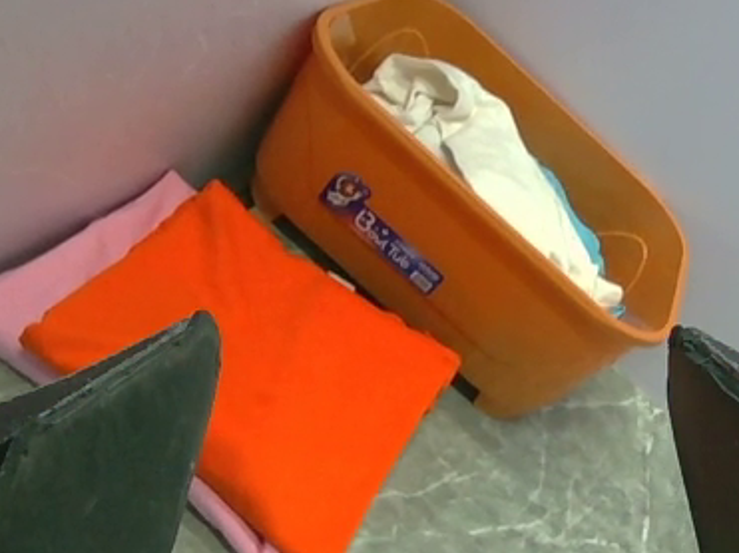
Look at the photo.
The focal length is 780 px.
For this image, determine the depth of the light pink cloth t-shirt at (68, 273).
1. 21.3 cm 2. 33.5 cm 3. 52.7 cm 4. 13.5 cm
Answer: 3
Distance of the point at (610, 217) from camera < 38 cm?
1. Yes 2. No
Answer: 2
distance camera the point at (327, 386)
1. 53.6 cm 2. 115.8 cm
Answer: 1
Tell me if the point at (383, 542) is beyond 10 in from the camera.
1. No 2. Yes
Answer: 2
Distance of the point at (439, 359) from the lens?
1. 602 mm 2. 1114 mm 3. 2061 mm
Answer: 1
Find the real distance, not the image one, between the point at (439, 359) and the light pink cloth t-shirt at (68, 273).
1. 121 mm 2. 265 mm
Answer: 2
